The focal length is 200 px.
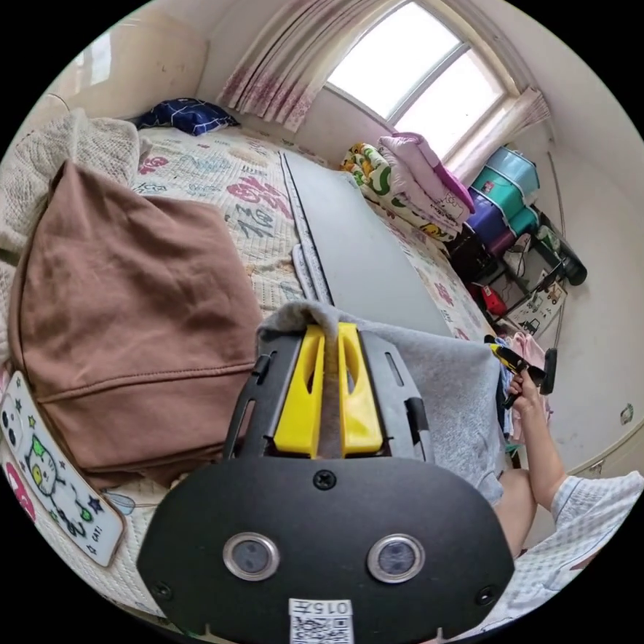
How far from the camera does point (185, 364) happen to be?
18.5 cm

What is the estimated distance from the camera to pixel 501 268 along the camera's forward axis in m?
1.985

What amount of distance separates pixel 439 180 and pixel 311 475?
1.675 meters

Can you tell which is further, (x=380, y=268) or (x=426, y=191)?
(x=426, y=191)

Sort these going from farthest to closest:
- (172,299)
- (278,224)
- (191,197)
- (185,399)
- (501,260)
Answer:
(501,260) > (278,224) > (191,197) > (172,299) > (185,399)

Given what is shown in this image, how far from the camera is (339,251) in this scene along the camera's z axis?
0.525 meters

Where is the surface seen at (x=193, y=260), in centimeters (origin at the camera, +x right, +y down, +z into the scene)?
(-17.1, -8.2, 23.6)

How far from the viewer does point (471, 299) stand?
1.305m

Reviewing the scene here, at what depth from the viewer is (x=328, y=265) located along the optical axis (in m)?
0.458

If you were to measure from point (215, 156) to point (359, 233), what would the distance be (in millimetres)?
614

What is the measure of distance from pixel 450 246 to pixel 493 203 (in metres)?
0.687

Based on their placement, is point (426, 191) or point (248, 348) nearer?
point (248, 348)

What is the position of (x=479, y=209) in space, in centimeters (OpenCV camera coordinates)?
(163.0, -117.1, 155.5)

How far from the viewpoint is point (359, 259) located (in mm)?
555

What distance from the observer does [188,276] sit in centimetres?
22.5

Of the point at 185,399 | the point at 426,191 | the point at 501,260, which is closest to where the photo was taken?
the point at 185,399

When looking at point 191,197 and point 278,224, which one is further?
point 278,224

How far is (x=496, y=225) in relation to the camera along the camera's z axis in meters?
1.537

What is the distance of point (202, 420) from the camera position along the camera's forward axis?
164 mm

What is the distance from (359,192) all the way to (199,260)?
127.1 cm

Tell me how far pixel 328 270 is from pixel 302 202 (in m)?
0.333

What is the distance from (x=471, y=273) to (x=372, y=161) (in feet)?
5.881

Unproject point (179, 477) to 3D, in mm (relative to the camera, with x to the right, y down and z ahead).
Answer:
(-143, 153, 138)
